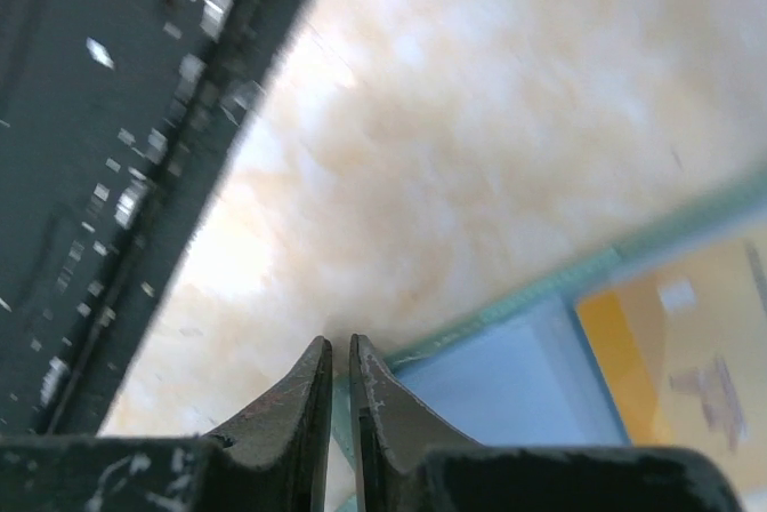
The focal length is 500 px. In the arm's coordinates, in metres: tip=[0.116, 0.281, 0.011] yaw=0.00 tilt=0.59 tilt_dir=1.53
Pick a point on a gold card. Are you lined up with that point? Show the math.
Gold card: pixel (694, 328)
Where the gripper would land: (340, 341)
Gap right in the picture ≈ 0.105 m
Gap up in the picture ≈ 0.007 m
Picture right, in the arm's axes = (cos(yaw), sin(yaw)) = (cos(0.00), sin(0.00)) = (1.000, 0.000)
Picture up, in the arm's axes = (-sin(yaw), cos(yaw)) = (0.000, 1.000)
Move = gap right * picture right + gap up * picture up = 0.105 * (1.000, 0.000) + 0.007 * (0.000, 1.000) = (0.105, 0.007) m
New position = tip + move = (0.116, 0.281) + (0.105, 0.007) = (0.221, 0.288) m
Length of the move = sqrt(0.105^2 + 0.007^2) = 0.105 m
Lined up (within 0.02 m)? 0.105 >= 0.02, so no
